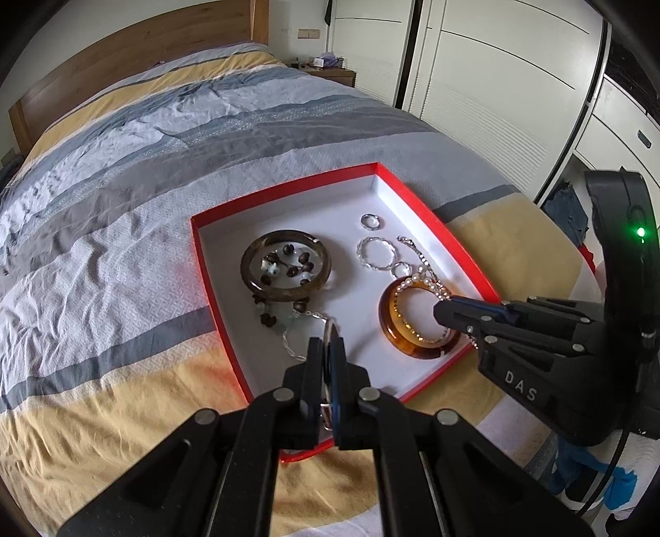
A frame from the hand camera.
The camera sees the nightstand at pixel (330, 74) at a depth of 1.233 metres.
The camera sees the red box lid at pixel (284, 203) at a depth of 0.241 metres.
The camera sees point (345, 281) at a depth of 0.219 metres.
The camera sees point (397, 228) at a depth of 0.258 metres.
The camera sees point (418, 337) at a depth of 0.184 metres.
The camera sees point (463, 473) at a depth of 0.040 metres.
